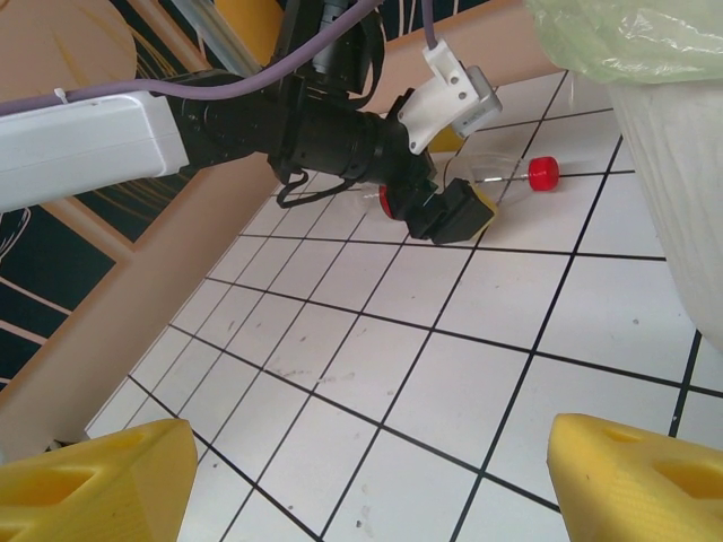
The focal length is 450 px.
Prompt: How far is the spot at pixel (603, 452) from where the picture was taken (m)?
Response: The camera sees the spot at pixel (603, 452) at a depth of 0.073 m.

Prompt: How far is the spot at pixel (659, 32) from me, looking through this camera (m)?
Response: In camera coordinates, the spot at pixel (659, 32) has a depth of 0.122 m.

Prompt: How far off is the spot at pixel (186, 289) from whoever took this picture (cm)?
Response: Seen from the camera, the spot at pixel (186, 289) lies at a depth of 80.2 cm.

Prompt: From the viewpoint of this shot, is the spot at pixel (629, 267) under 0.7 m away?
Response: yep

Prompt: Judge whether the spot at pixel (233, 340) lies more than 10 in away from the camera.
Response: yep

